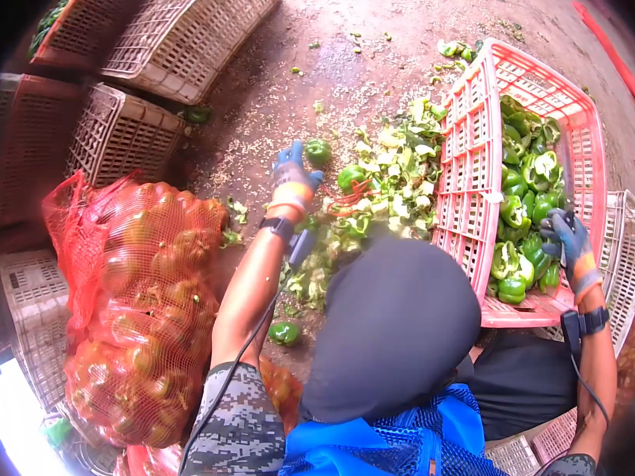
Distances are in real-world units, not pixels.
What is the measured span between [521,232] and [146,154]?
93.7 centimetres

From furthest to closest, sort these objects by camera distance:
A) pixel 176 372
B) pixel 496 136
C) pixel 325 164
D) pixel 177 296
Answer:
pixel 325 164
pixel 177 296
pixel 176 372
pixel 496 136

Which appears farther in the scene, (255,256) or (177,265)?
(177,265)

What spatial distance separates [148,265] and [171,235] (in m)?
0.084

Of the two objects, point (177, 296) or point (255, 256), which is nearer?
point (255, 256)

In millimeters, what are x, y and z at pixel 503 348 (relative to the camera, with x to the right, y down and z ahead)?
(411, 235, 381)

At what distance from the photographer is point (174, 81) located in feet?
1.548

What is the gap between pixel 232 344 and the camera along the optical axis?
0.299 meters

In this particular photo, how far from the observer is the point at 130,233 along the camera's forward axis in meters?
0.398

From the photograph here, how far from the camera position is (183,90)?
1.742 feet

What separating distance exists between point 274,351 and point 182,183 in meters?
0.594

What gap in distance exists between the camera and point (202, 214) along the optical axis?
0.549 m

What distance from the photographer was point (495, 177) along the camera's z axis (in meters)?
0.276

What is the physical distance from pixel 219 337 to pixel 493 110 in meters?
0.532

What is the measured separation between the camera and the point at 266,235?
15.60 inches

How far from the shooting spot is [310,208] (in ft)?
2.007

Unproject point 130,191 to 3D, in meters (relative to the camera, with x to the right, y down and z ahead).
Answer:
(-0.431, -0.115, 0.436)

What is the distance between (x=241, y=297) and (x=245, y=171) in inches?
15.84

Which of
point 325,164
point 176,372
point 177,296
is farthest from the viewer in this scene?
point 325,164

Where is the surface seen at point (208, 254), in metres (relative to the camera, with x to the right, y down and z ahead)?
(-0.257, 0.035, 0.538)

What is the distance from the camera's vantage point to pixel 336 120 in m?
0.569

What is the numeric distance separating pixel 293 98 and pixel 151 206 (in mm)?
444
